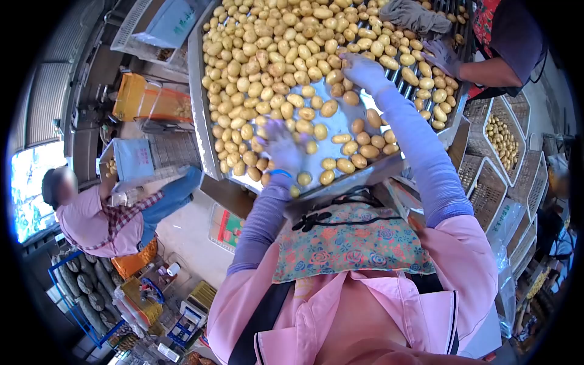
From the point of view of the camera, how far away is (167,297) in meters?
1.941

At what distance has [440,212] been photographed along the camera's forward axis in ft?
0.740

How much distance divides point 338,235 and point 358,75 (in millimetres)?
333

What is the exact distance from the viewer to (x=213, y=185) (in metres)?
0.845

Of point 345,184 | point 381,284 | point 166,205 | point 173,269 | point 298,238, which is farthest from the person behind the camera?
point 173,269

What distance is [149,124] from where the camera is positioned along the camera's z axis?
0.783 m

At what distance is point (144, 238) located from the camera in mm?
798

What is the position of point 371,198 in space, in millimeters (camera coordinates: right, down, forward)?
(191, 42, 462)

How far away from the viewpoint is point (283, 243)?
1.035 ft

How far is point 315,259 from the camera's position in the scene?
243 millimetres

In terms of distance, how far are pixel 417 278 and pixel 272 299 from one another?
7.33 inches

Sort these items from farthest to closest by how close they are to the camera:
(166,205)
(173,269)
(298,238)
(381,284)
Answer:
(173,269) → (166,205) → (298,238) → (381,284)

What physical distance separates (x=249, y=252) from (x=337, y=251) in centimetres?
19.3

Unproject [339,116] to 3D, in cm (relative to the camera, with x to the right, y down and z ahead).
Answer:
(12.2, -19.6, 51.8)

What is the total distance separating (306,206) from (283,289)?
34.0 cm

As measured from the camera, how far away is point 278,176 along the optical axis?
0.471 meters

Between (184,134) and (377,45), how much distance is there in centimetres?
151.7

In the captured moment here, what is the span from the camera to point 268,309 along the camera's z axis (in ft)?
0.636

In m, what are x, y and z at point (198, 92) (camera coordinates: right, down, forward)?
(-0.338, -0.303, 0.512)

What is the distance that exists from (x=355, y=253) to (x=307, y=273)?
0.220ft

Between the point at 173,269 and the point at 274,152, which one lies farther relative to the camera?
the point at 173,269

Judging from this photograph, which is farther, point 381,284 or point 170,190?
point 170,190
